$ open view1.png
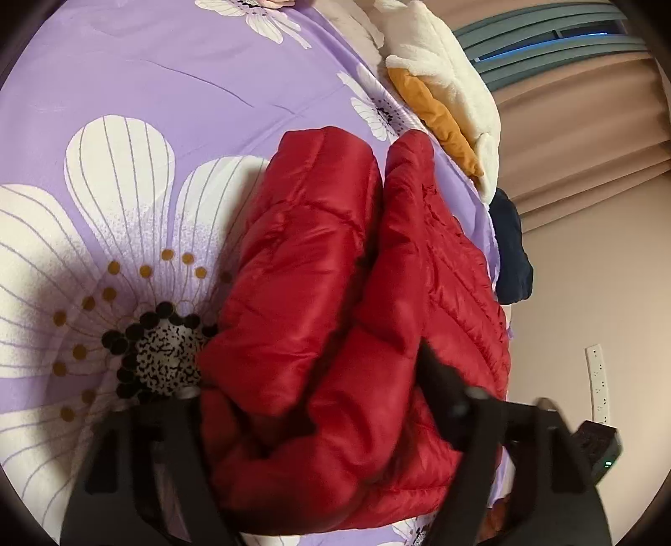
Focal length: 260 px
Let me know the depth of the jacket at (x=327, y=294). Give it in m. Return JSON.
{"value_m": 0.085}
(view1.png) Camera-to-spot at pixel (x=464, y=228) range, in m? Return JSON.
{"value_m": 0.544}
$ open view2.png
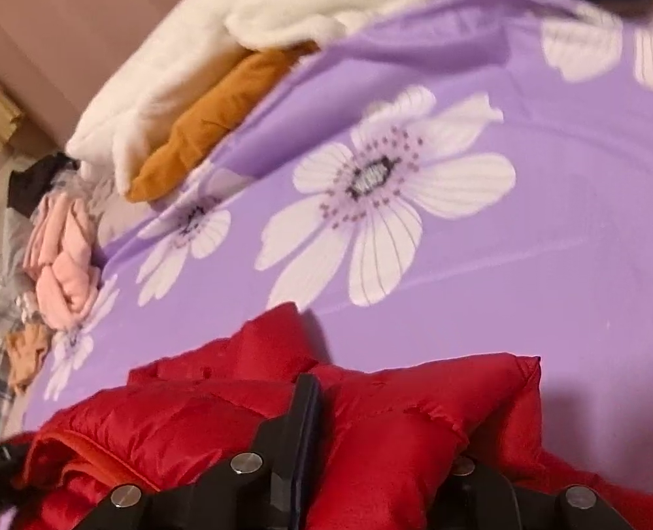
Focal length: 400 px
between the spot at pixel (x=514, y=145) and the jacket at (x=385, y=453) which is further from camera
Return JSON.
{"value": "spot at pixel (x=514, y=145)"}
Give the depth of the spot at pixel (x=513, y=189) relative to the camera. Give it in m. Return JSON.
{"value_m": 0.186}
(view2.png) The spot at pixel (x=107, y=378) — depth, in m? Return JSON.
{"value_m": 0.354}
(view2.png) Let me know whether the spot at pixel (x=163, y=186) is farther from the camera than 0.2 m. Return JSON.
{"value": true}
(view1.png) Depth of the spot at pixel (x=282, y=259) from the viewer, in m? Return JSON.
{"value_m": 0.088}
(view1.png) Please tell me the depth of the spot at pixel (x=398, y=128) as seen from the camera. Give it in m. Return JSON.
{"value_m": 0.420}
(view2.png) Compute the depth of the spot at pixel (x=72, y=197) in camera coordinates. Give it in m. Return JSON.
{"value_m": 0.629}
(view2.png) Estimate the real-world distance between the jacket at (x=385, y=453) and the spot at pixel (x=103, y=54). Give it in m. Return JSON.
{"value_m": 1.129}
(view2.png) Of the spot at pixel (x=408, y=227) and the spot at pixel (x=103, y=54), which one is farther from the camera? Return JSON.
{"value": "spot at pixel (x=103, y=54)"}
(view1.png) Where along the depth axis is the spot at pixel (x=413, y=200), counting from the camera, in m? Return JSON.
{"value_m": 0.111}
